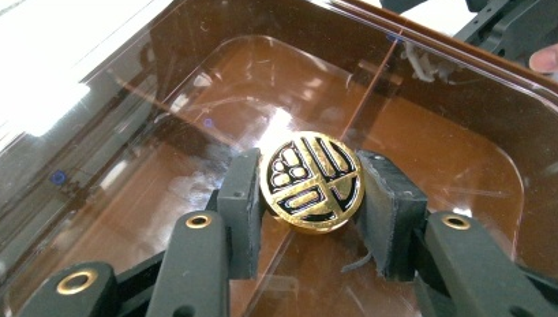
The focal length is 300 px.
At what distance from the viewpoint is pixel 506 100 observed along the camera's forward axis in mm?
177

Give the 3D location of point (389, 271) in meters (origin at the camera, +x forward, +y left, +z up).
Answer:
(0.079, -0.030, -0.030)

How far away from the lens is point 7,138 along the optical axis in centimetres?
13.2

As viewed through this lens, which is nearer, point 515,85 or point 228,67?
point 515,85

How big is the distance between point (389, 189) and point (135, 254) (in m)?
0.146

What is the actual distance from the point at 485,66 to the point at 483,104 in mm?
28

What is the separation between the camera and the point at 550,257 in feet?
0.508

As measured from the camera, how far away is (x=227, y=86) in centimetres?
21.9

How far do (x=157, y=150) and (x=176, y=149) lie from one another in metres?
0.012

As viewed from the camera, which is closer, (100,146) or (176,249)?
(176,249)

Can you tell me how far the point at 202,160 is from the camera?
0.626ft

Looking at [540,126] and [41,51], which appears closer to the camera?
[540,126]

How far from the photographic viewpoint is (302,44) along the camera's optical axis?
232mm

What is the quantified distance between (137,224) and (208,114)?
85 mm

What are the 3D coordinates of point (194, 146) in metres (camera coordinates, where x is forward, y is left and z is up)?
(0.185, 0.053, 0.007)

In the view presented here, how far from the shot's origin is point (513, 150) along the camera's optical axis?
0.195m

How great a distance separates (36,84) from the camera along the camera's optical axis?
217 mm

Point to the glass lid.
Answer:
(164, 82)
